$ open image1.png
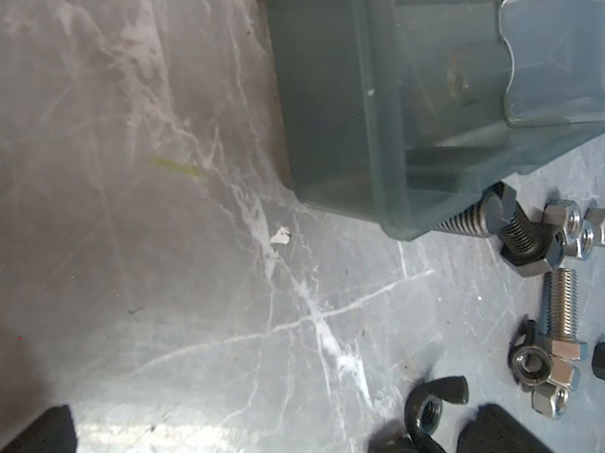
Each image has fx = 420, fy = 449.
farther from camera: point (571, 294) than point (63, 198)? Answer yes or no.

Yes

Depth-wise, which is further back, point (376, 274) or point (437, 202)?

Point (376, 274)

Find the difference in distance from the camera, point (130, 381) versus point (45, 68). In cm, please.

Around 2.3cm

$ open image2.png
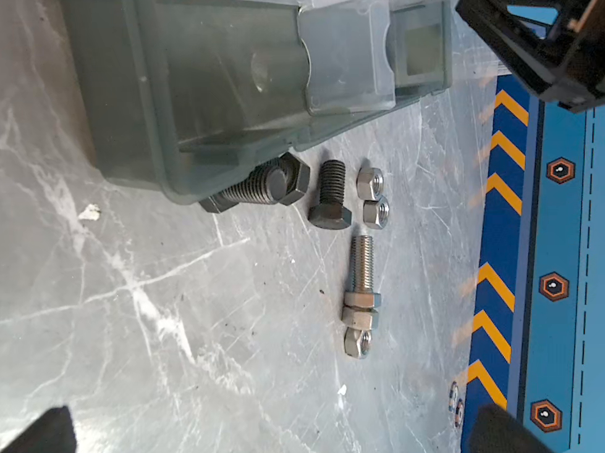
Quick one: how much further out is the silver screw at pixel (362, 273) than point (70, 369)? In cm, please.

Around 16.8cm

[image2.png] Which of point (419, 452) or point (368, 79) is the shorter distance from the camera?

Point (368, 79)

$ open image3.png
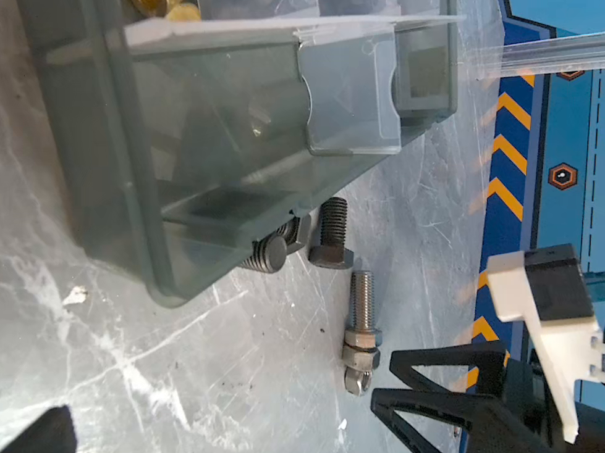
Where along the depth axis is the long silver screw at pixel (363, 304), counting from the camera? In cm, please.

Around 31.2cm

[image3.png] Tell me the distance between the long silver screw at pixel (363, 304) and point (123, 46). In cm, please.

Around 25.4cm

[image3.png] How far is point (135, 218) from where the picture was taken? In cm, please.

Around 10.4cm

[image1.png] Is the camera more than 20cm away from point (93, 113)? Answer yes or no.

No

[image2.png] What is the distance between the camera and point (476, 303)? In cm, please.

Around 79.8cm

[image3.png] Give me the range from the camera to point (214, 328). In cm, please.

Around 19.8cm

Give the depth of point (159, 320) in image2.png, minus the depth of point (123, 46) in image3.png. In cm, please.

8.9cm

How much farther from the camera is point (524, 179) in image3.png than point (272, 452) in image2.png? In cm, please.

53.3cm

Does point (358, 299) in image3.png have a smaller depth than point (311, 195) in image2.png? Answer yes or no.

No

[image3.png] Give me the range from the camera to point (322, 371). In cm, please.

Around 29.3cm

